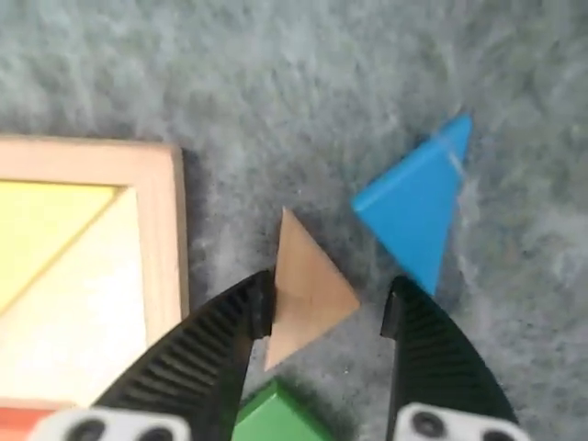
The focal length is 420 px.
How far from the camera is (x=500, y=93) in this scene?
0.102m

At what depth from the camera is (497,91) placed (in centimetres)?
10.2

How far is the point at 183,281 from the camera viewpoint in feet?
0.389

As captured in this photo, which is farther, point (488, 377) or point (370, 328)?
point (370, 328)

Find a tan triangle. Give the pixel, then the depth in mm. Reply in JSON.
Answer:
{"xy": [308, 289], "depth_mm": 120}

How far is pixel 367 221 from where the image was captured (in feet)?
0.353

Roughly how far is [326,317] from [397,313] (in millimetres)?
21

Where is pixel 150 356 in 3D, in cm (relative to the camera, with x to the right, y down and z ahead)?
(-3.0, 3.1, 9.1)

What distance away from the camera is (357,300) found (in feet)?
0.393

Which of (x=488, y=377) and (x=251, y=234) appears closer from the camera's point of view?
(x=488, y=377)

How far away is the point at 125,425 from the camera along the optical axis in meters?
0.071

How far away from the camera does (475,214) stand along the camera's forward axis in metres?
0.112

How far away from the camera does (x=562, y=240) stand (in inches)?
4.46

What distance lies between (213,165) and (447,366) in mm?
74

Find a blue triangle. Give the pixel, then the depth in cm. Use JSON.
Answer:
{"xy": [418, 203], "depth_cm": 10.5}

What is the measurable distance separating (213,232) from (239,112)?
3.4cm

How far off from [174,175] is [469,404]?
3.26 inches

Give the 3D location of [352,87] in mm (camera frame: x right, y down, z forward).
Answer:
(16, -32, 103)
